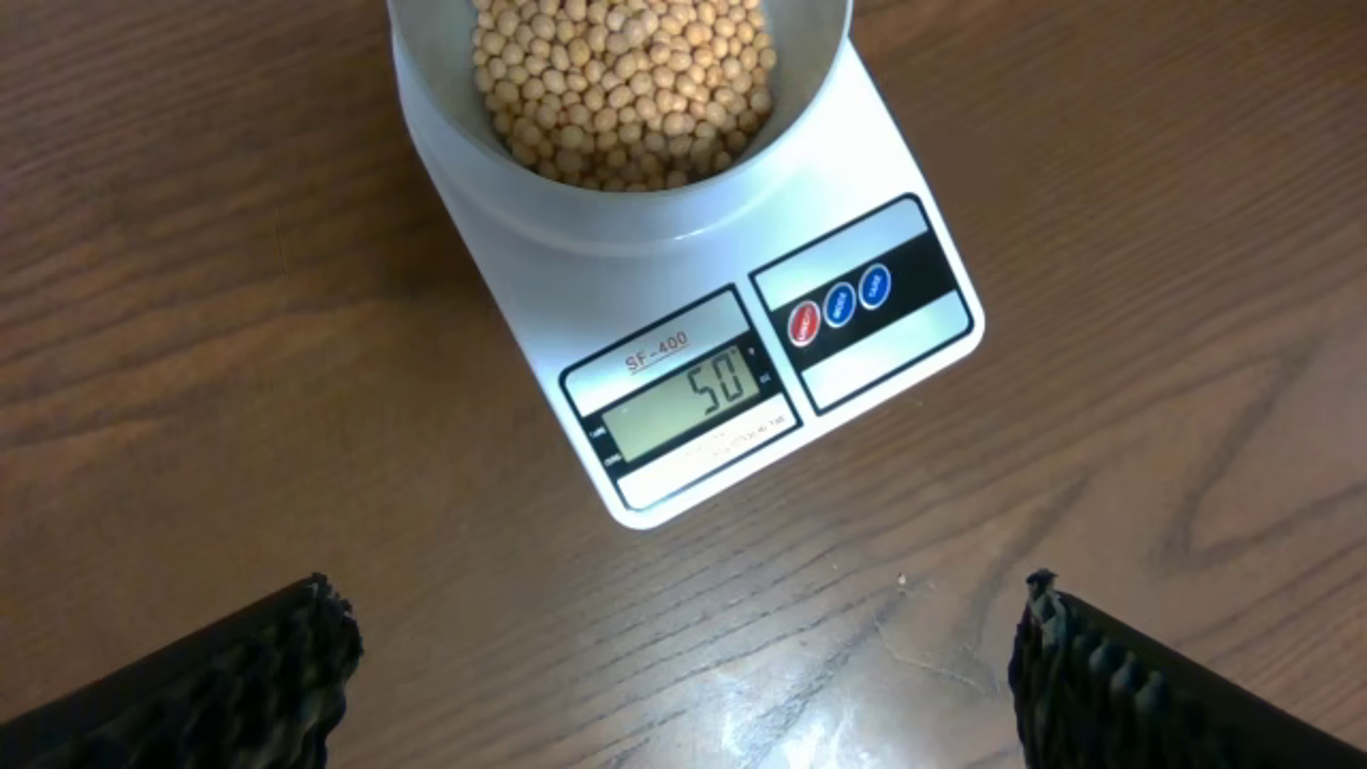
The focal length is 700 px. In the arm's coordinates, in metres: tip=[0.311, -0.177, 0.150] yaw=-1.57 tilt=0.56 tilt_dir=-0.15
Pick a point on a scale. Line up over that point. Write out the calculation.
Scale: pixel (881, 150)
Spot straight below the gripper: (645, 522)
Gap right in the image ~ 0.080 m
Gap up in the image ~ 0.130 m
Image right, in the arm's axes = (cos(yaw), sin(yaw)) = (cos(-1.57), sin(-1.57)) = (0.001, -1.000)
Image up, in the arm's axes = (-sin(yaw), cos(yaw)) = (1.000, 0.001)
Move = gap right * image right + gap up * image up = 0.080 * (0.001, -1.000) + 0.130 * (1.000, 0.001) = (0.130, -0.080) m
Goal = tip + move = (0.311, -0.177) + (0.130, -0.080) = (0.441, -0.257) m
Distance to move = sqrt(0.130**2 + (-0.080)**2) = 0.153 m
Lined up already (within 0.02 m)? 0.153 >= 0.02, so no
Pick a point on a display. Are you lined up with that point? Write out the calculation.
Display: pixel (697, 389)
Spot straight below the gripper: (645, 522)
Gap right in the image ~ 0.017 m
Gap up in the image ~ 0.045 m
Image right, in the arm's axes = (cos(yaw), sin(yaw)) = (cos(-1.57), sin(-1.57)) = (0.001, -1.000)
Image up, in the arm's axes = (-sin(yaw), cos(yaw)) = (1.000, 0.001)
Move = gap right * image right + gap up * image up = 0.017 * (0.001, -1.000) + 0.045 * (1.000, 0.001) = (0.045, -0.017) m
Goal = tip + move = (0.311, -0.177) + (0.045, -0.017) = (0.356, -0.194) m
Distance to move = sqrt(0.045**2 + (-0.017)**2) = 0.048 m
Lined up (within 0.02 m)? 0.048 >= 0.02, so no
